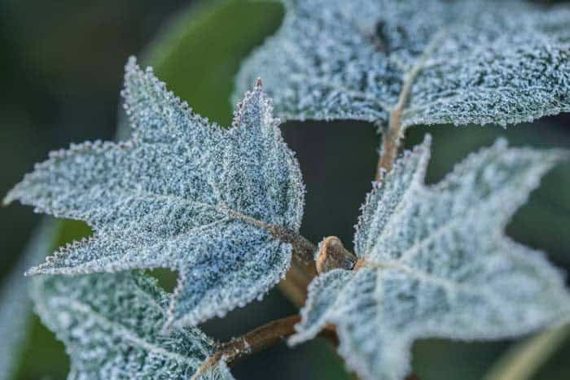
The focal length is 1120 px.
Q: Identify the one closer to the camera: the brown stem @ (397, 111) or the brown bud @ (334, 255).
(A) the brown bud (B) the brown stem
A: (A) the brown bud
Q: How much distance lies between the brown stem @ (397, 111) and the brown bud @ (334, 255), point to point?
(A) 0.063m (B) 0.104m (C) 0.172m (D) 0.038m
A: (D) 0.038m
